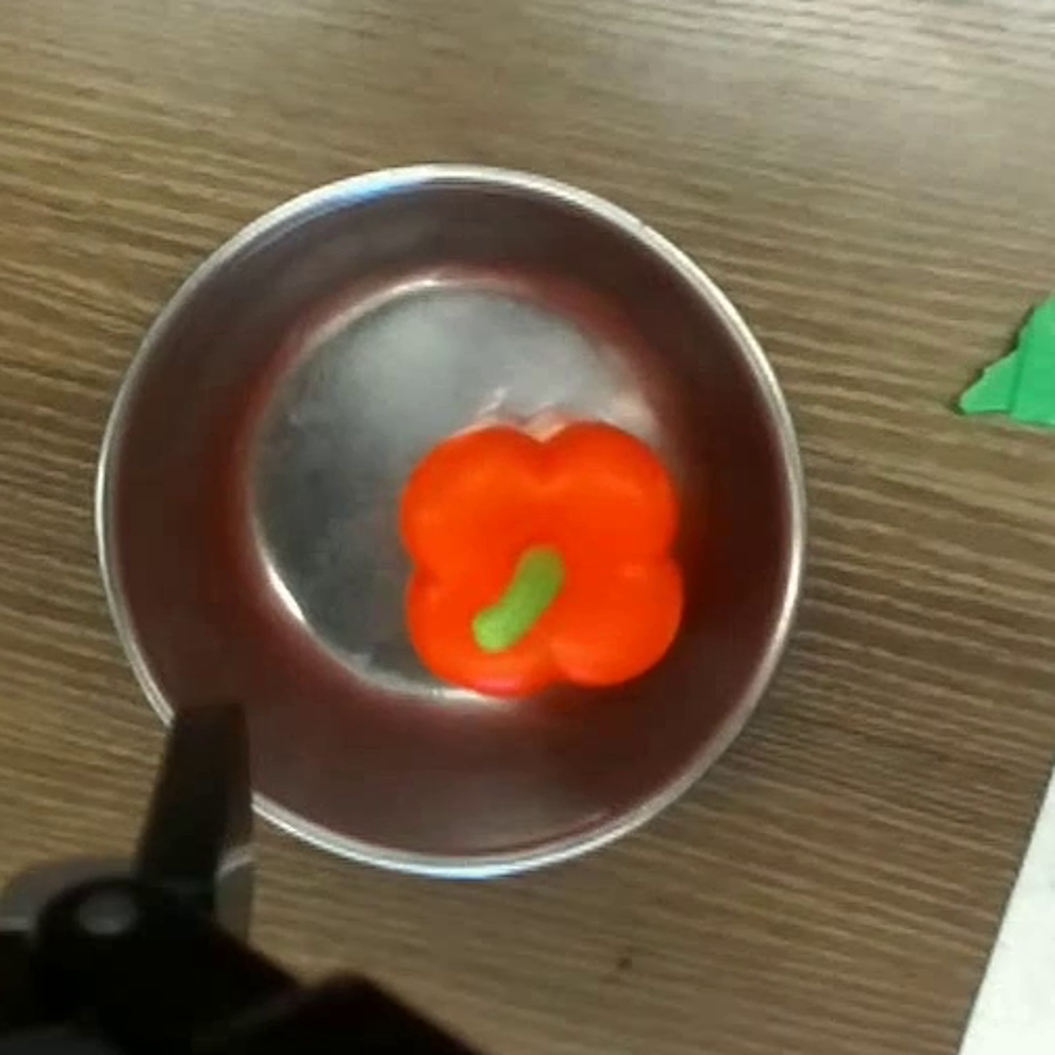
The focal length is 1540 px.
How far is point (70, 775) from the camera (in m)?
0.321
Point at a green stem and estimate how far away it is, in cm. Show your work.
Location: (505, 620)
Endpoints: (483, 647), (557, 553)
Apparent span = sqrt((557 - 483)^2 + (647 - 553)^2) = 120 px
Actual span: about 2.1 cm
Distance from the camera = focal length * actual span / apparent span = 1540 * 2.1 / 120 = 26.9 cm
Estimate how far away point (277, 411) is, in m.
0.302
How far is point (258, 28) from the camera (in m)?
0.290
